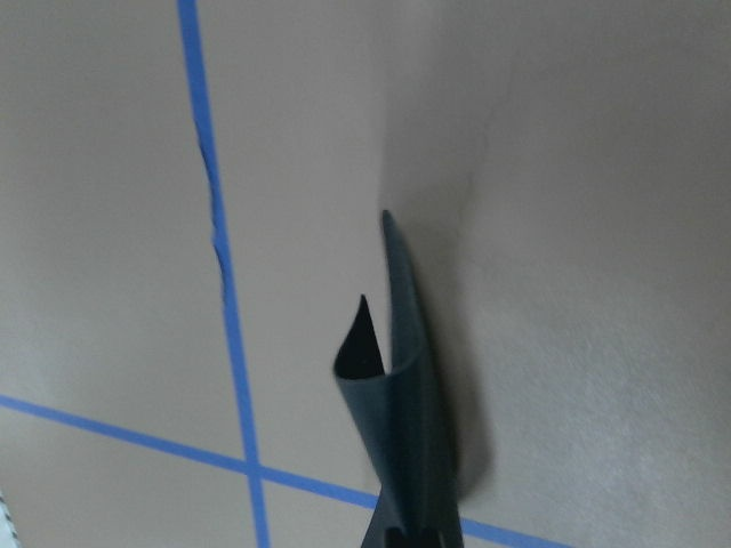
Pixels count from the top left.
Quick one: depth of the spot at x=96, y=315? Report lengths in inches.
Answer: 12.9 in
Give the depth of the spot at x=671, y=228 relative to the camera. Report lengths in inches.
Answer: 7.6 in
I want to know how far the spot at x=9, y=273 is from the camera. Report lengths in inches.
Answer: 13.6 in
